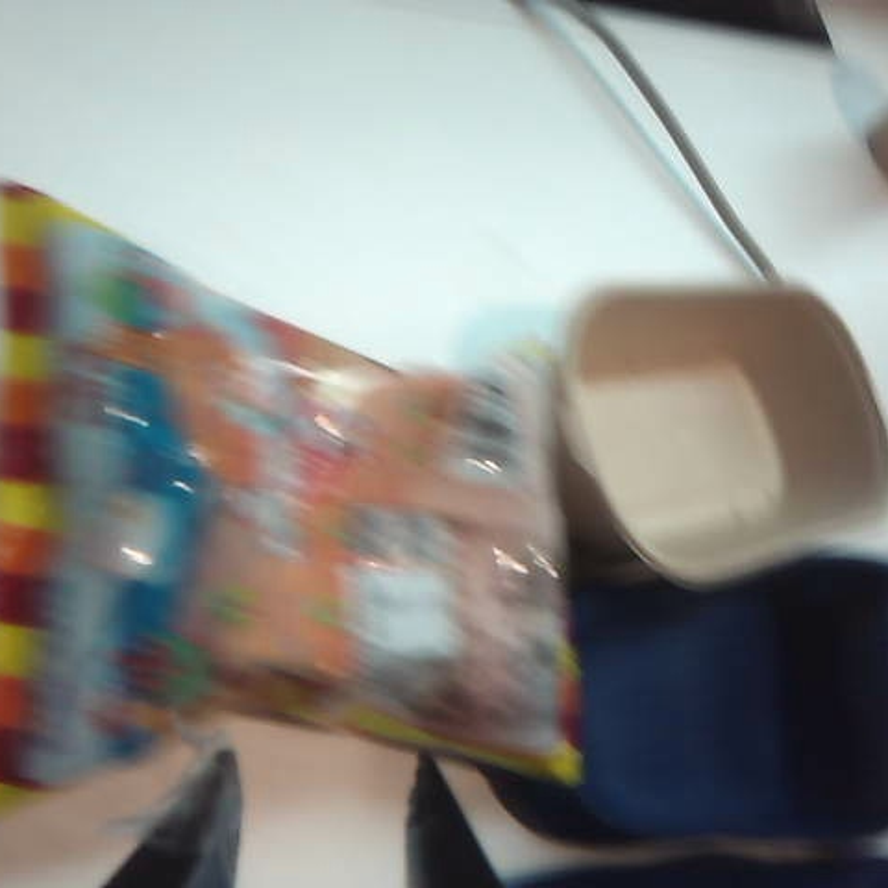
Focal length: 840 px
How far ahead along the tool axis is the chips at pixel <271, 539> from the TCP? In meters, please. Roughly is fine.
About 0.09 metres.
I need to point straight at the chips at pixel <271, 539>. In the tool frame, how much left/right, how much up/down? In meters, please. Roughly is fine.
Left 0.02 metres; down 0.03 metres.
